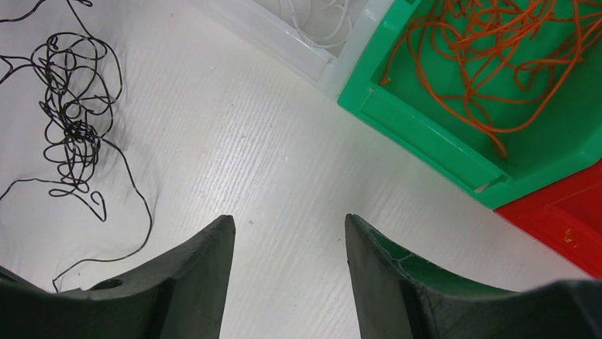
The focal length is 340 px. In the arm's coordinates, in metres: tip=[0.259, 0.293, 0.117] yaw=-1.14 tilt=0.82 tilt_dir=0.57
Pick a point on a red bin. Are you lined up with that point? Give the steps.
Red bin: at (567, 214)
Going straight down, the gripper lands at: (310, 193)
Gap right in the picture ≈ 0.152 m
Gap up in the picture ≈ -0.005 m
Picture right, in the arm's axes = (cos(yaw), sin(yaw)) = (cos(-1.14), sin(-1.14)) = (0.418, -0.909)
Picture up, in the arm's axes = (-sin(yaw), cos(yaw)) = (0.909, 0.418)
Move = gap right × picture right + gap up × picture up = 0.152 × (0.418, -0.909) + (-0.005) × (0.909, 0.418) = (0.059, -0.140) m
Target = tip + move = (0.259, 0.293) + (0.059, -0.140) = (0.318, 0.153) m
Length of the move = √(0.059² + (-0.140)²) = 0.152 m
Lined up (within 0.02 m)? 0.152 ≥ 0.02, so no
